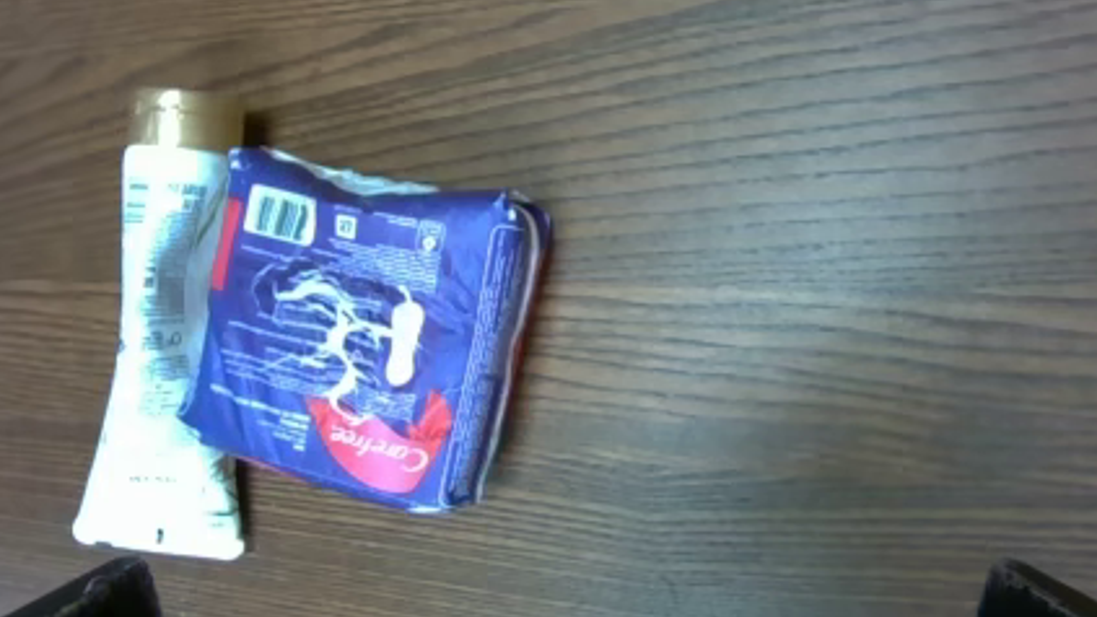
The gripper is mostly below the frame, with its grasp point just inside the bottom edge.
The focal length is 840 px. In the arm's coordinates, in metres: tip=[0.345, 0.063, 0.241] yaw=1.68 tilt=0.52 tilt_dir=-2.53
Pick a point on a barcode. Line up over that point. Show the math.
Barcode: at (278, 213)
Going straight down, the gripper lands at: (734, 400)
Error right in the image ≈ -0.174 m
Error up in the image ≈ 0.073 m
Image right, in the arm's axes = (cos(yaw), sin(yaw)) = (cos(1.68), sin(1.68)) = (-0.109, 0.994)
Image up, in the arm's axes = (-sin(yaw), cos(yaw)) = (-0.994, -0.109)
Move = error right × image right + error up × image up = -0.174 × (-0.109, 0.994) + 0.073 × (-0.994, -0.109) = (-0.054, -0.181) m
Goal = tip + move = (0.345, 0.063) + (-0.054, -0.181) = (0.291, -0.118) m
Distance to move = √((-0.054)² + (-0.181)²) = 0.189 m
Already lined up (within 0.02 m)? 0.189 ≥ 0.02, so no
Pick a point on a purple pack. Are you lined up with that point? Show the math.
Purple pack: at (377, 273)
Going straight down, the gripper lands at: (734, 400)
Error right in the image ≈ -0.129 m
Error up in the image ≈ 0.049 m
Image right, in the arm's axes = (cos(yaw), sin(yaw)) = (cos(1.68), sin(1.68)) = (-0.109, 0.994)
Image up, in the arm's axes = (-sin(yaw), cos(yaw)) = (-0.994, -0.109)
Move = error right × image right + error up × image up = -0.129 × (-0.109, 0.994) + 0.049 × (-0.994, -0.109) = (-0.035, -0.134) m
Goal = tip + move = (0.345, 0.063) + (-0.035, -0.134) = (0.310, -0.071) m
Distance to move = √((-0.035)² + (-0.134)²) = 0.138 m
Lined up (within 0.02 m)? 0.138 ≥ 0.02, so no
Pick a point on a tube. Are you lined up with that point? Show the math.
Tube: at (159, 504)
Going straight down, the gripper lands at: (734, 400)
Error right in the image ≈ -0.253 m
Error up in the image ≈ -0.053 m
Image right, in the arm's axes = (cos(yaw), sin(yaw)) = (cos(1.68), sin(1.68)) = (-0.109, 0.994)
Image up, in the arm's axes = (-sin(yaw), cos(yaw)) = (-0.994, -0.109)
Move = error right × image right + error up × image up = -0.253 × (-0.109, 0.994) + (-0.053) × (-0.994, -0.109) = (0.080, -0.246) m
Goal = tip + move = (0.345, 0.063) + (0.080, -0.246) = (0.425, -0.183) m
Distance to move = √(0.080² + (-0.246)²) = 0.259 m
Lined up (within 0.02 m)? 0.259 ≥ 0.02, so no
